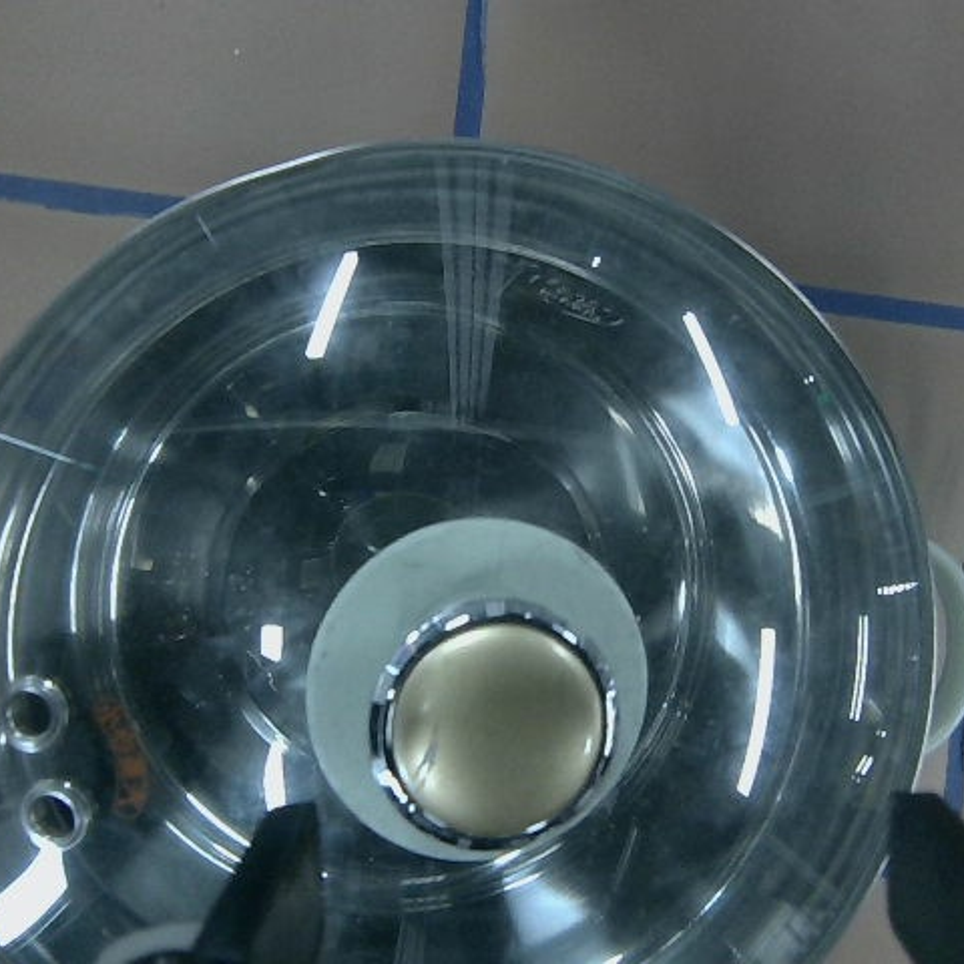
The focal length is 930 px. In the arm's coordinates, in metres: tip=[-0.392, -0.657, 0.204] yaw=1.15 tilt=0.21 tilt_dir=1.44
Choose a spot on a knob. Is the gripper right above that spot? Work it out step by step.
Knob: at (495, 728)
Spot straight below the gripper: (590, 807)
Offset right in the image: about -0.017 m
Offset up in the image: about 0.015 m
Image right, in the arm's axes = (cos(yaw), sin(yaw)) = (cos(1.15), sin(1.15)) = (0.408, 0.913)
Image up, in the arm's axes = (-sin(yaw), cos(yaw)) = (-0.913, 0.408)
Move = offset right * image right + offset up * image up = -0.017 * (0.408, 0.913) + 0.015 * (-0.913, 0.408) = (-0.021, -0.009) m
Goal = tip + move = (-0.392, -0.657) + (-0.021, -0.009) = (-0.413, -0.666) m
Length of the move = sqrt((-0.021)^2 + (-0.009)^2) = 0.023 m
Lined up (within 0.02 m)? 0.023 >= 0.02, so no
